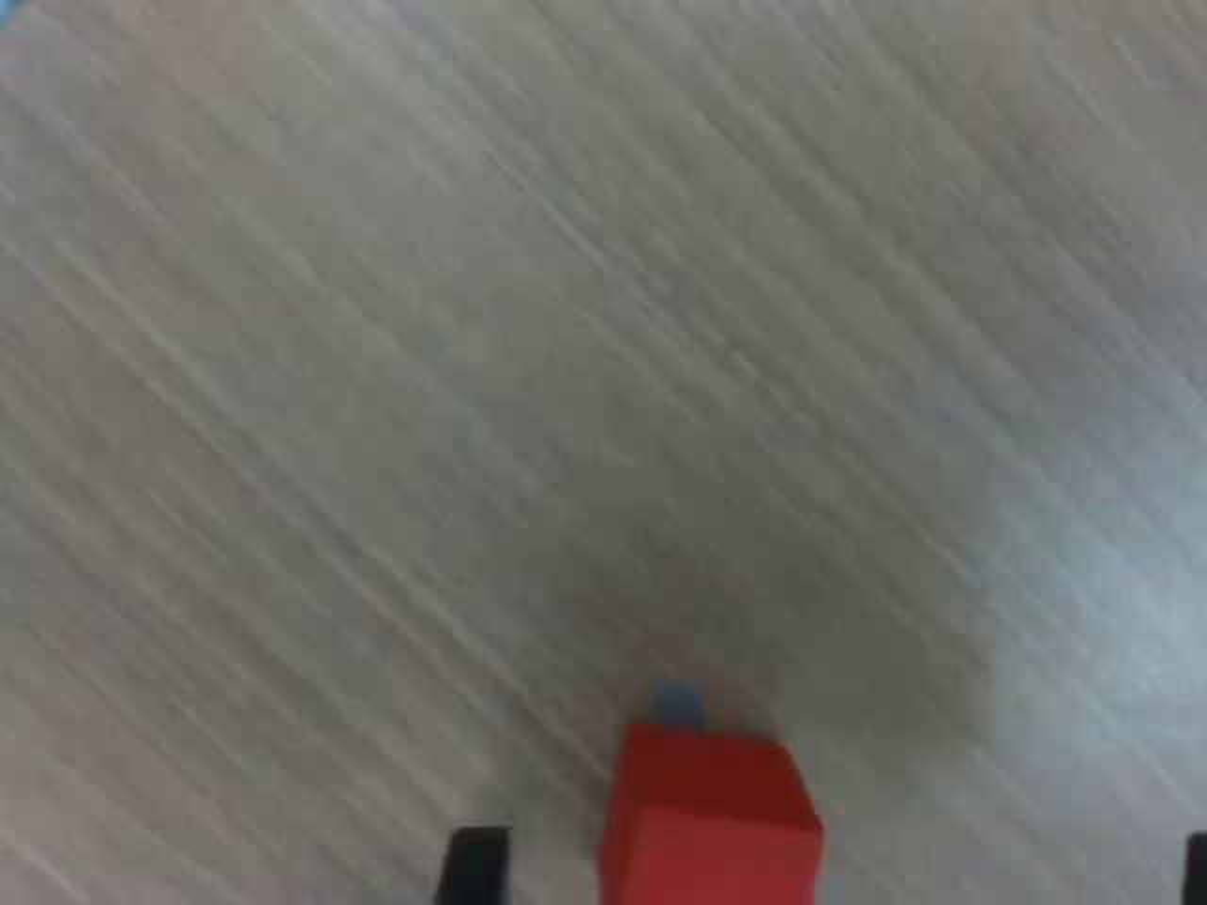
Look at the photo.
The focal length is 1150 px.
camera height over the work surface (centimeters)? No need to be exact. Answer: 17 cm
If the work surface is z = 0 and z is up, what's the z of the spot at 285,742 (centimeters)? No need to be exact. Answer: 0 cm
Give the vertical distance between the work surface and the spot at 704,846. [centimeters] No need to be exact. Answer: 3 cm
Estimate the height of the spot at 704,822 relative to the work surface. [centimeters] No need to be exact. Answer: 3 cm
